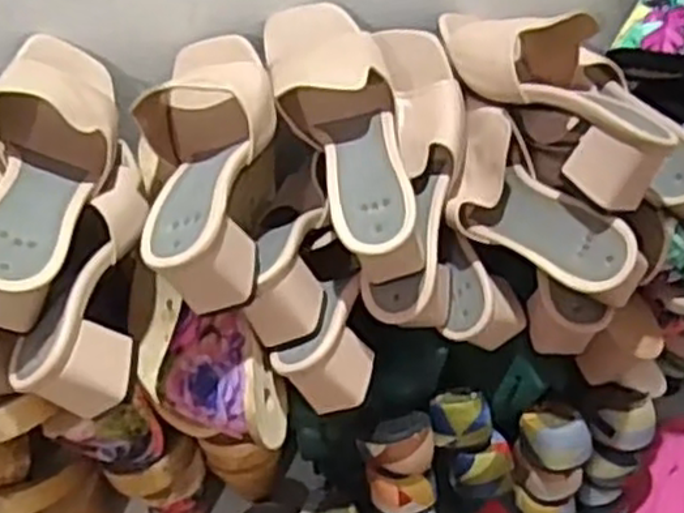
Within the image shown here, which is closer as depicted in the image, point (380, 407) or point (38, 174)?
point (38, 174)

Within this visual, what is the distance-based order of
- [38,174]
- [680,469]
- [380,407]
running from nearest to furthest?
[38,174], [380,407], [680,469]

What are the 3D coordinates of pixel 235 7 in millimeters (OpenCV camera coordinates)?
(-82, -193, 685)

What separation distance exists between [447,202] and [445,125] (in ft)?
0.189

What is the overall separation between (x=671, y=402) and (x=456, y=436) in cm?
29.5

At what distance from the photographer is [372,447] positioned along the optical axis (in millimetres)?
649

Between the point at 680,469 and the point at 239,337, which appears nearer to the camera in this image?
the point at 239,337

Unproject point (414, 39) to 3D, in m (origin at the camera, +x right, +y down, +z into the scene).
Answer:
(0.058, -0.169, 0.686)

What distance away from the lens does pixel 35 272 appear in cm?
53.9

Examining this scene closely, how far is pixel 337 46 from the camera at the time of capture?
0.632 m

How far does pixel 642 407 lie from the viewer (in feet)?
2.280

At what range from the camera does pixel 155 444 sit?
0.648m

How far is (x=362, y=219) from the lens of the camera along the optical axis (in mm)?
585

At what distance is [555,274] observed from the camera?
24.40 inches

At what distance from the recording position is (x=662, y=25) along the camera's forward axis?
69.8cm

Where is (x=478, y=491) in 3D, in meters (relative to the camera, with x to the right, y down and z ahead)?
(0.109, 0.186, 0.674)

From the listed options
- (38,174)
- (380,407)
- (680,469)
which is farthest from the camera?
(680,469)

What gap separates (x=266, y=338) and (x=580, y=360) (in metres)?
0.270

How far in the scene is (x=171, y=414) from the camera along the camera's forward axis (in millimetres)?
642

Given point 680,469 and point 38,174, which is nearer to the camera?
point 38,174

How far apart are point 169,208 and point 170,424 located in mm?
180

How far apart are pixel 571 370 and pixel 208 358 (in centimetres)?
31.1

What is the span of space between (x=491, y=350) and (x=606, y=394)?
4.18 inches
